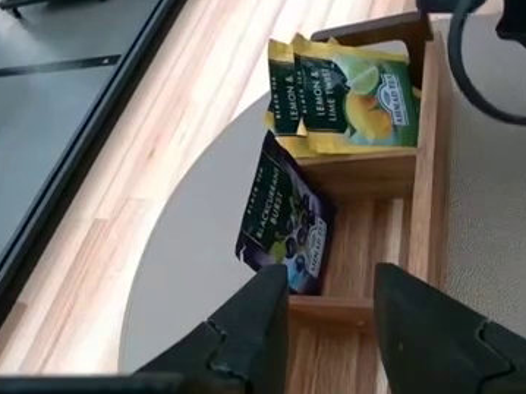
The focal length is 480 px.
Must the wooden tray seen at <384, 186> go left or right to be in the horizontal centre of the picture?
Left.

Is the gripper to the right or left of the yellow-green packet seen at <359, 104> in the image?
Left.

Image-space vertical direction needed to move the wooden tray seen at <384, 186> onto the yellow-green packet: up or down?
Up.

